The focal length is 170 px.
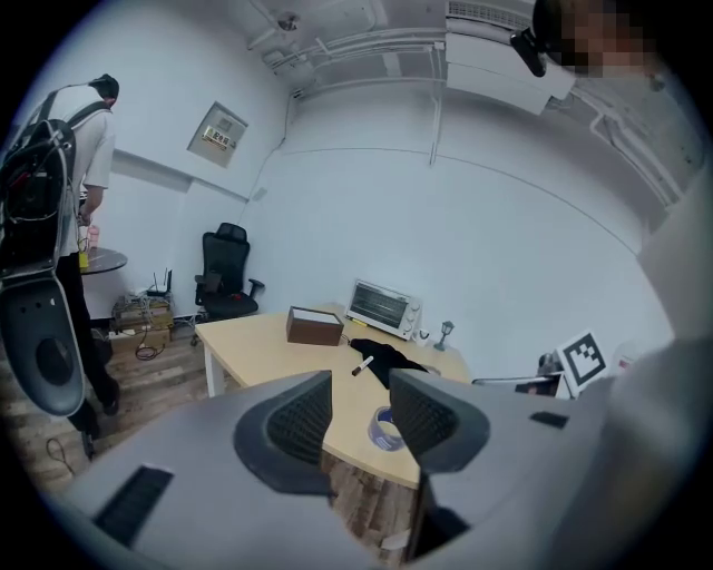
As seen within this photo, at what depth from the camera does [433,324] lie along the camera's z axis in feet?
3.607

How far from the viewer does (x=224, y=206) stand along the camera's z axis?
1.433 meters

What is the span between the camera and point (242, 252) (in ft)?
5.339

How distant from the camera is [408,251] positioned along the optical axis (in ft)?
3.818

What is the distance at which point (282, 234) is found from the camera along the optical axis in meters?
1.566

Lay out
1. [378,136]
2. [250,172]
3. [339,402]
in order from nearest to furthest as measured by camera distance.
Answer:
[339,402] → [378,136] → [250,172]

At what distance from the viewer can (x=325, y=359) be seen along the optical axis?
0.544 m

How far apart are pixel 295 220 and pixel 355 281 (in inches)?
38.72

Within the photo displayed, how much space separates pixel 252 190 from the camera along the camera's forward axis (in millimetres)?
1637

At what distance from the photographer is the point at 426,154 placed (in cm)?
110.5

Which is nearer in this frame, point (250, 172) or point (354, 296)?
point (354, 296)

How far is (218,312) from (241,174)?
148.4 cm

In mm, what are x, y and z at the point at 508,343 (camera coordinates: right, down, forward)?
(1055, 412, 910)

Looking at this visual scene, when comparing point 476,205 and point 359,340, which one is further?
point 476,205

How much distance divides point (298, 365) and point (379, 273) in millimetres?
909

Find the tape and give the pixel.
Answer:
[384,429]

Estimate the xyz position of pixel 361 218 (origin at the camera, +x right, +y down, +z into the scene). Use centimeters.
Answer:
(2.7, -53.0, 128.8)

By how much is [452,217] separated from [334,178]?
3.495ft
